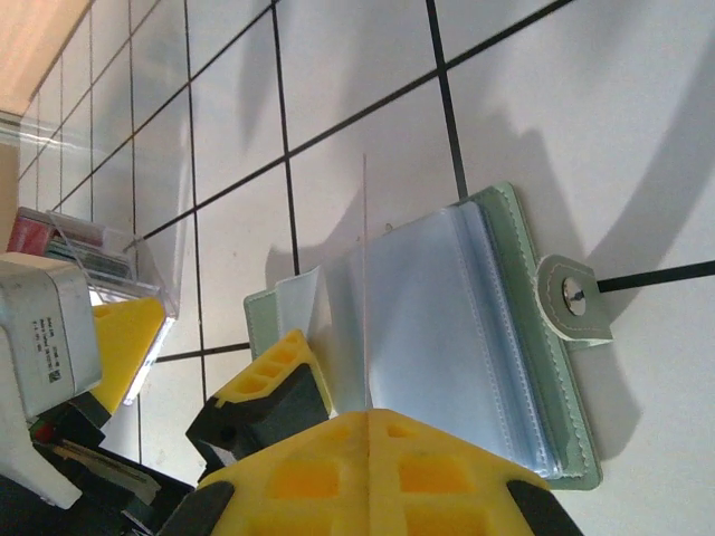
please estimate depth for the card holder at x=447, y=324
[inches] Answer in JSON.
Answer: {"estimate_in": 6.4}
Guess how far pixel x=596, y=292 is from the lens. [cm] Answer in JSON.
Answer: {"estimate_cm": 13.2}
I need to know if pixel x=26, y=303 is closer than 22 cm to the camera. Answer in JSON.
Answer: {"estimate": true}
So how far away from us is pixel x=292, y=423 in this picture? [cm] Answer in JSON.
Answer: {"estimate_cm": 16.5}
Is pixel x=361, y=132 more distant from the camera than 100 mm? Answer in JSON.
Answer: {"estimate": true}
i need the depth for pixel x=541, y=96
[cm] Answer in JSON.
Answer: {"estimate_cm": 15.6}
